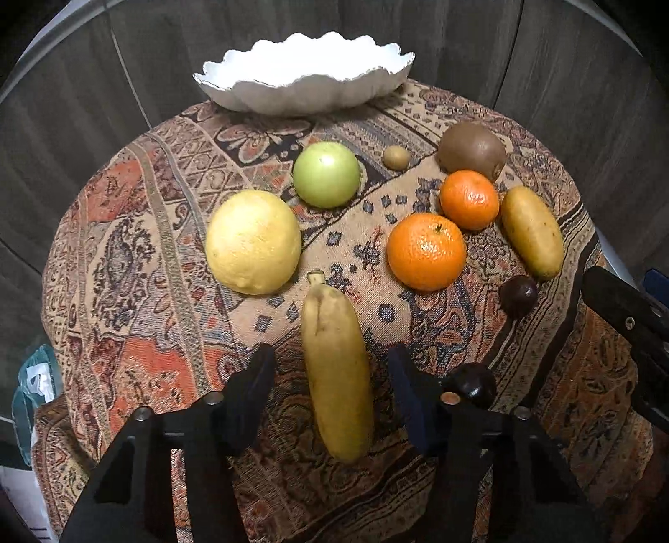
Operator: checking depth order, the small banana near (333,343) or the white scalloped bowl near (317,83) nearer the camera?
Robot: The small banana.
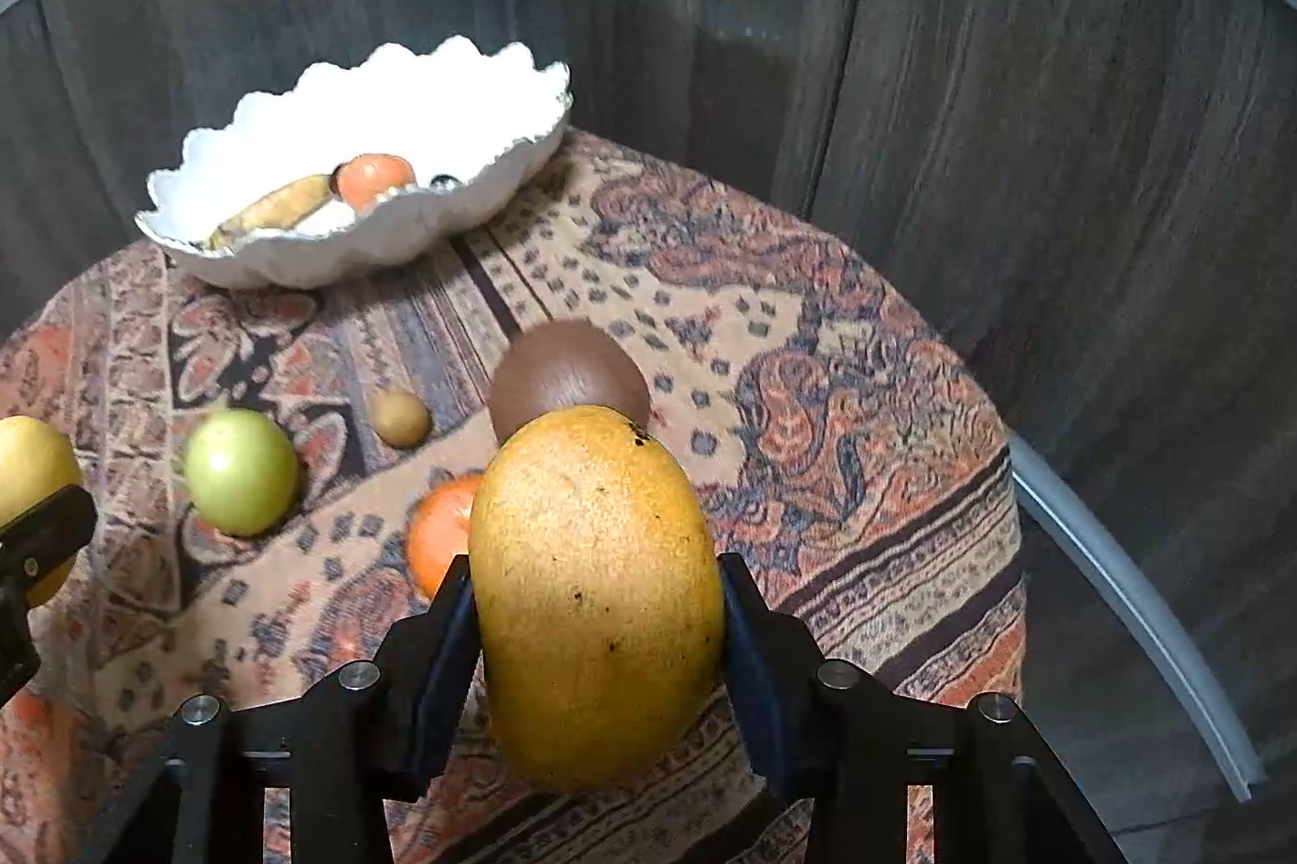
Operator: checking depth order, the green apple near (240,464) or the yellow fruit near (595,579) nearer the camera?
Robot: The yellow fruit.
